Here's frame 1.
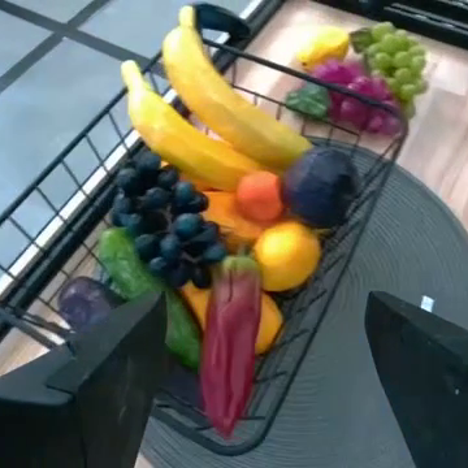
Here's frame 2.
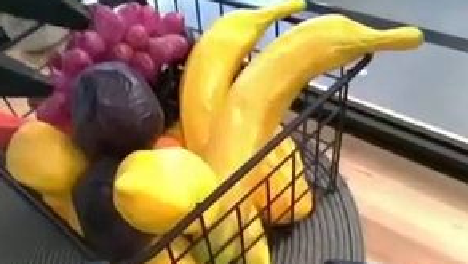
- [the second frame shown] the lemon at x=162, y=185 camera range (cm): 27
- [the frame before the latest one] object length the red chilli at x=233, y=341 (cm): 12
